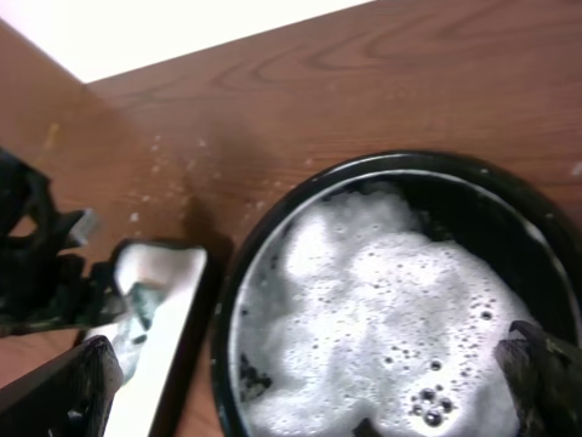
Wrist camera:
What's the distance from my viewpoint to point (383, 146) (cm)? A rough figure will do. 47 centimeters.
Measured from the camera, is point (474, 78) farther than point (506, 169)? Yes.
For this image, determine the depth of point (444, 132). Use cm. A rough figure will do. 43 centimeters.
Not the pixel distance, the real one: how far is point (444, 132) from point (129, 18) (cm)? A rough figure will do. 65 centimeters.
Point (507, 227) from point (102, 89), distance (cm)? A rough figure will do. 93 centimeters.
